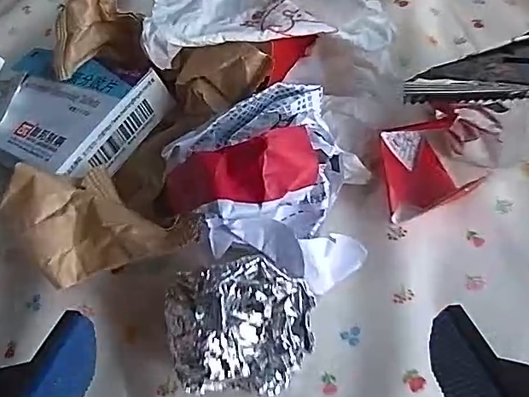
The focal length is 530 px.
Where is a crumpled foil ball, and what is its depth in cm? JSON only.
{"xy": [240, 326], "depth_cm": 14.9}
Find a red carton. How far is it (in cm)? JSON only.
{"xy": [419, 164], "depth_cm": 20.0}
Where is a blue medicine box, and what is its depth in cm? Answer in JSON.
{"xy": [73, 121], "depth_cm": 20.9}
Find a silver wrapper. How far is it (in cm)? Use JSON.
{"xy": [517, 74], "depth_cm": 15.7}
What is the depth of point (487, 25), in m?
0.26
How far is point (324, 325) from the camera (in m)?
0.18
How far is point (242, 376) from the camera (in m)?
0.15
